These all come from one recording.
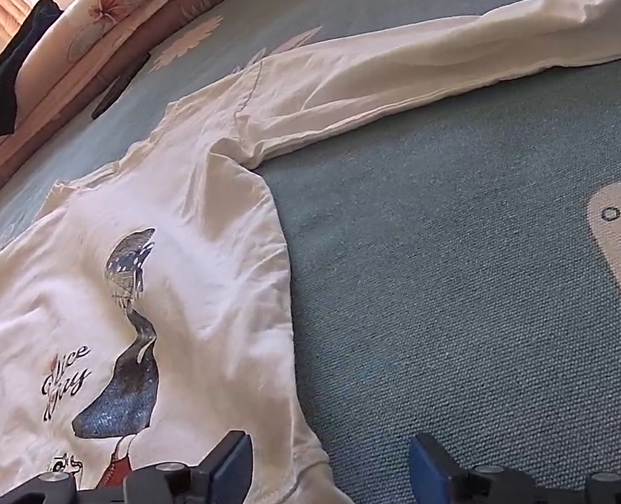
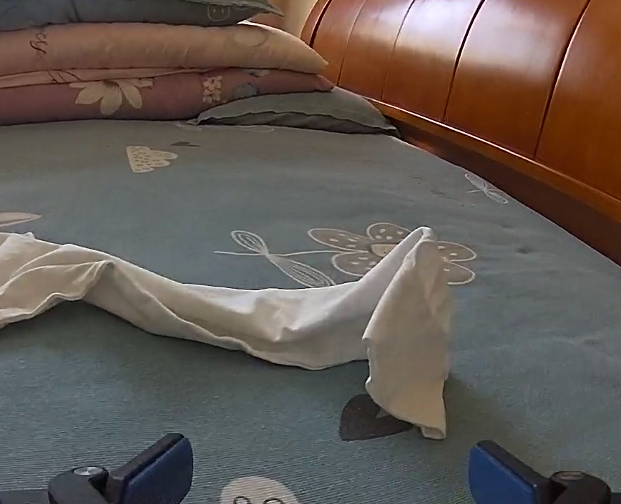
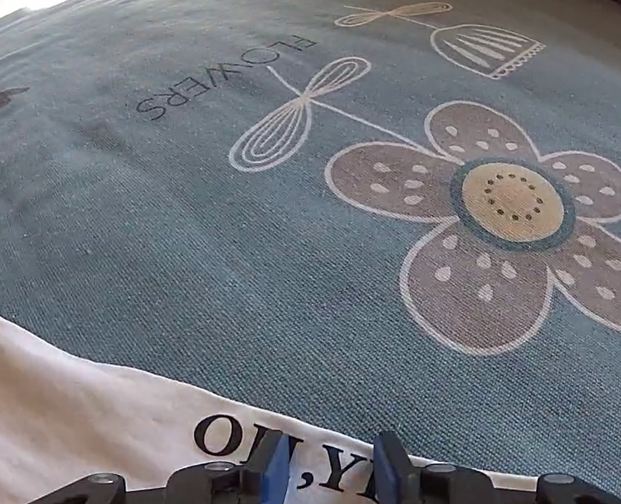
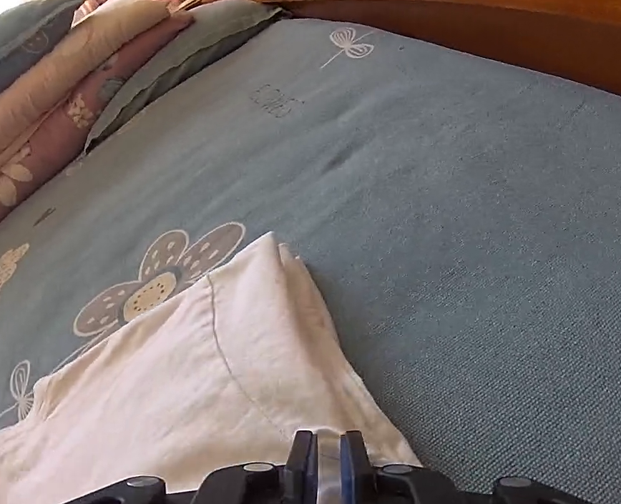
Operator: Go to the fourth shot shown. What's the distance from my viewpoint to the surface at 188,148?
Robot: ~0.529 m
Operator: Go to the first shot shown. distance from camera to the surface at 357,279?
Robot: ~0.226 m
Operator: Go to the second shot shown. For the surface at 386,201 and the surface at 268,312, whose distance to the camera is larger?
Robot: the surface at 386,201
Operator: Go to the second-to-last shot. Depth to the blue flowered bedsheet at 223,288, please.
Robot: ~0.213 m
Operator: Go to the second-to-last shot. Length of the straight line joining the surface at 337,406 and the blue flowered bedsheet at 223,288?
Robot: ~0.070 m
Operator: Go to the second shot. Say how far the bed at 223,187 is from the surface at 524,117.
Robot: ~0.488 m
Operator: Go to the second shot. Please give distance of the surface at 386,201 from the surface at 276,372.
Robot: ~0.383 m
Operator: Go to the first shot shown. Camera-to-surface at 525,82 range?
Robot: ~0.250 m
